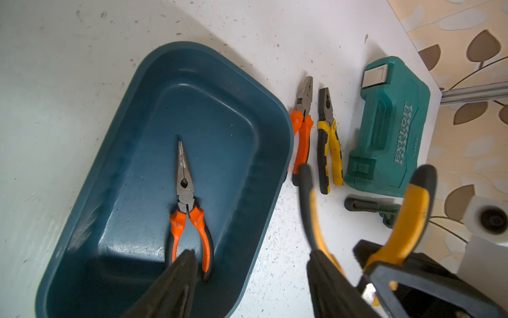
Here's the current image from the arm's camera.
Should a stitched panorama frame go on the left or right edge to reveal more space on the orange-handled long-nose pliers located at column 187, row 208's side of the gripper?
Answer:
left
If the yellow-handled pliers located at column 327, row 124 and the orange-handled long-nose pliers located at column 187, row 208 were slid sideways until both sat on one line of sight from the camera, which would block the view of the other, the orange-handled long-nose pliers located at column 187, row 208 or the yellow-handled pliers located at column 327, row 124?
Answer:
the orange-handled long-nose pliers
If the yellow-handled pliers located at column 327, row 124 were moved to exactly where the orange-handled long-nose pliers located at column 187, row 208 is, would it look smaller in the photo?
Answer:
no
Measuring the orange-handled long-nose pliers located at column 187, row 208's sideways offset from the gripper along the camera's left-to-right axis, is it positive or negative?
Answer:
negative
